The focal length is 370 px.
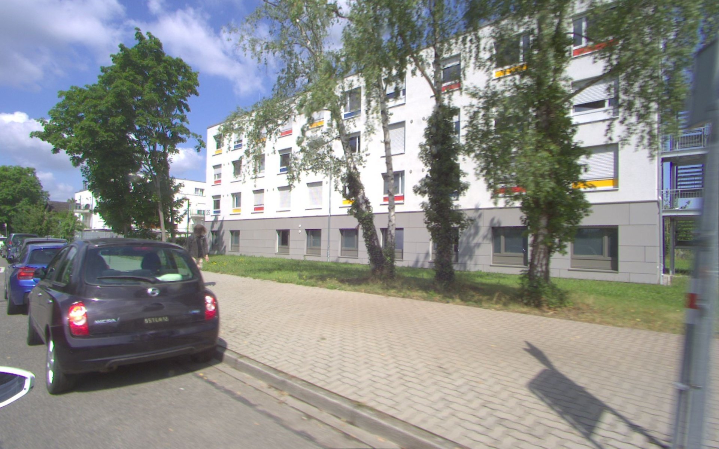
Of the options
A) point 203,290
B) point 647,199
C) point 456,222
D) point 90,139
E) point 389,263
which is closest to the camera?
point 203,290

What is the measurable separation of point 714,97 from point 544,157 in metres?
3.57

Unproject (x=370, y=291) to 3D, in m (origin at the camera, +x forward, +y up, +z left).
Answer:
(9.61, -1.51, -0.26)

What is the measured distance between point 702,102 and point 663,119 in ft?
12.4

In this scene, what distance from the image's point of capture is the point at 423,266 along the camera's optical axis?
20141 millimetres

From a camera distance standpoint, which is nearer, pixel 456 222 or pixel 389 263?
pixel 456 222

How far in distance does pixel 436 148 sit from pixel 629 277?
10.5 m

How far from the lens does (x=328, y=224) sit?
25.1m

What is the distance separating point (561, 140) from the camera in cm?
791

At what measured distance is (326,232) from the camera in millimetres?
25297

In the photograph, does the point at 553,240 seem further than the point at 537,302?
Yes

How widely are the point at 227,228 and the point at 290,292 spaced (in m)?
26.2

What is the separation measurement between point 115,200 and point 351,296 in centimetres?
2472

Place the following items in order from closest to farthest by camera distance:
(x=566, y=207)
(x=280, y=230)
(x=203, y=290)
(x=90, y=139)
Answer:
(x=203, y=290), (x=566, y=207), (x=90, y=139), (x=280, y=230)

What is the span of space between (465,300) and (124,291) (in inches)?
263

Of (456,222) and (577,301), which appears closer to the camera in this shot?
(577,301)

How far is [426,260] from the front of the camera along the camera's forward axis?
20177 millimetres

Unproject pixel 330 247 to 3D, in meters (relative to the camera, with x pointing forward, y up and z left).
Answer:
(24.90, -1.07, 1.96)

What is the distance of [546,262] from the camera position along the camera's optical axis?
779cm

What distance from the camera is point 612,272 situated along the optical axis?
1470cm

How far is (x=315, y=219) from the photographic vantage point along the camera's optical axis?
85.5 ft

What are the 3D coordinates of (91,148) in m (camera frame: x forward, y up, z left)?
(24.37, 5.27, 17.80)

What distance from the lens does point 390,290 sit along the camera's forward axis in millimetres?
9504
